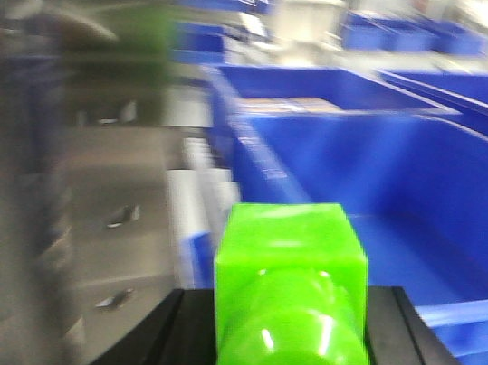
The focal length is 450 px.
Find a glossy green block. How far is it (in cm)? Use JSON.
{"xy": [292, 264], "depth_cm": 9.0}
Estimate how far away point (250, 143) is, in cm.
51.0
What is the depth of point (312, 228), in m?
0.103
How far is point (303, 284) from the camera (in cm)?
8.5
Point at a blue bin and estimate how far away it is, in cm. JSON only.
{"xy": [358, 95], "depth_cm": 100.4}
